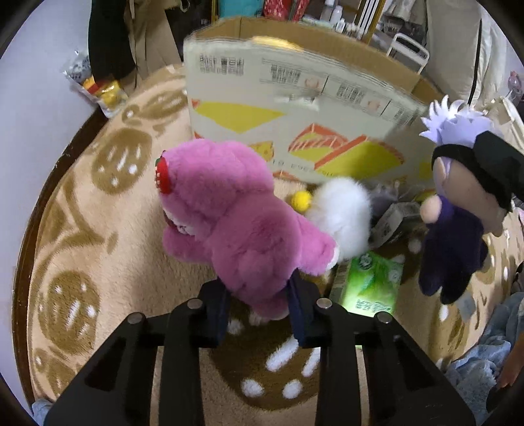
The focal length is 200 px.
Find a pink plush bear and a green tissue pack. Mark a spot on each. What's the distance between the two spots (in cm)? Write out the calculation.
Pink plush bear: pixel (226, 219), depth ≈ 9.4 cm
Green tissue pack: pixel (366, 284), depth ≈ 12.2 cm
Offset in the image plane ≈ 10.2 cm
Depth offset = 12.2 − 9.4 = 2.8 cm
Total distance = √(offset in the image plane² + depth offset²) = √(10.2² + 2.8²) = 10.6 cm
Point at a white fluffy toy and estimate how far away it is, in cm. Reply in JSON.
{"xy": [339, 209], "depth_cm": 12.4}
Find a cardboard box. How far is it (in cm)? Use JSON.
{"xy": [317, 101], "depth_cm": 10.1}
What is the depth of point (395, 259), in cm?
16.5
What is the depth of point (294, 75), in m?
0.089
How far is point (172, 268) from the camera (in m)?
0.141
